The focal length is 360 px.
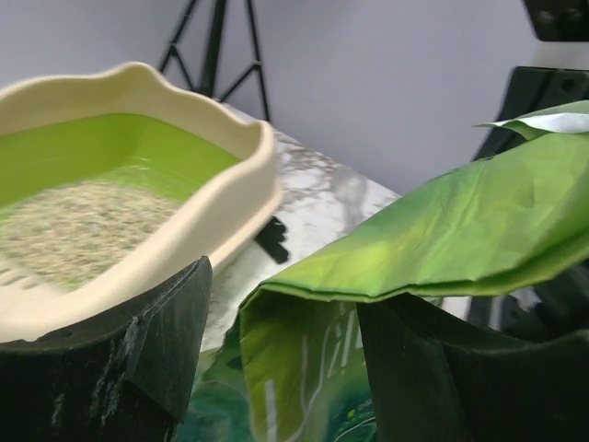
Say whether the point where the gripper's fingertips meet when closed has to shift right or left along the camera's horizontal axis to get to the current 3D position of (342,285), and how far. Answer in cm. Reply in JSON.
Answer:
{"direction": "right", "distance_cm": 1.8}

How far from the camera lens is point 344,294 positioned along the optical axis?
0.300 ft

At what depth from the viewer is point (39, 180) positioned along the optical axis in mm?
421

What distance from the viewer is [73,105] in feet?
1.38

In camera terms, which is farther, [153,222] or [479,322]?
[479,322]

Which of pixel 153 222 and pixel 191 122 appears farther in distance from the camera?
pixel 191 122

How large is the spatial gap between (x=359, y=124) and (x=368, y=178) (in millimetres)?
115

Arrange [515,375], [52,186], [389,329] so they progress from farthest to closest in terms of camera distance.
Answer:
[52,186] → [389,329] → [515,375]

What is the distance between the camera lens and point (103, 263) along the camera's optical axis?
0.37 meters

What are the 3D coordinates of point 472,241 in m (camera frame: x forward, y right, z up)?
(0.087, 0.042, -0.004)

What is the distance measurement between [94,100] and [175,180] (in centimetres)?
13.8

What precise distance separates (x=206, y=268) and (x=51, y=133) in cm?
39.3

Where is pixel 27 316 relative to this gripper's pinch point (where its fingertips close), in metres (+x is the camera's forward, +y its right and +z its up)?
(0.069, -0.159, -0.037)

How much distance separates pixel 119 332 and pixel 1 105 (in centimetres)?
39.1

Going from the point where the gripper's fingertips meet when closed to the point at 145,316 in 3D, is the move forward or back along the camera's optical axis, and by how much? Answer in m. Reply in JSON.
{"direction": "back", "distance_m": 0.059}

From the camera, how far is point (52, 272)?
1.164 feet

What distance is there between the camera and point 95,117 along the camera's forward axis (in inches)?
18.07

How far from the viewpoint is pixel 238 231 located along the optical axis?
0.36m

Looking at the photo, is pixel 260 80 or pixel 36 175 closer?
pixel 36 175

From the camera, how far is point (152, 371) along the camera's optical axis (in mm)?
91

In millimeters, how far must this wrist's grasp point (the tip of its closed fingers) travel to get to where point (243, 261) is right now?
309

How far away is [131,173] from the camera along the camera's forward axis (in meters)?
0.51

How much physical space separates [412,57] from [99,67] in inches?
22.07

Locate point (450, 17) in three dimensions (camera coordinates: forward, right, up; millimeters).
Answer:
(598, 257, 349)

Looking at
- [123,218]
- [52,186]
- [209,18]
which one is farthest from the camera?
[209,18]

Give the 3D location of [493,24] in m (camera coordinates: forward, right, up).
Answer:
(0.572, 0.316, 0.323)

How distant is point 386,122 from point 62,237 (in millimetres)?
589
